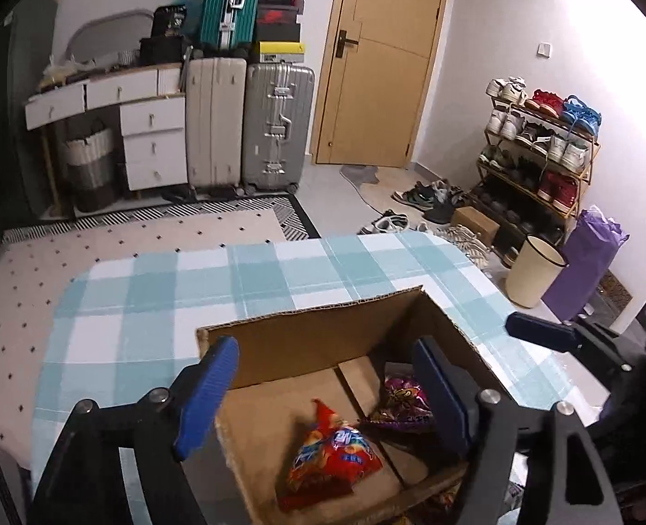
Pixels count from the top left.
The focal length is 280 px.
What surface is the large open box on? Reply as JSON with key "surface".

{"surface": "table with a checked cloth"}

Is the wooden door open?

No, it's closed.

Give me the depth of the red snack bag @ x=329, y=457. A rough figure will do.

Somewhere near 15 cm.

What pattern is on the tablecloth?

The tablecloth has a light blue and white checked pattern.

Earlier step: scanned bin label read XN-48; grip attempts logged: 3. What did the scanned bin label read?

The scanned bin label read XN-48.

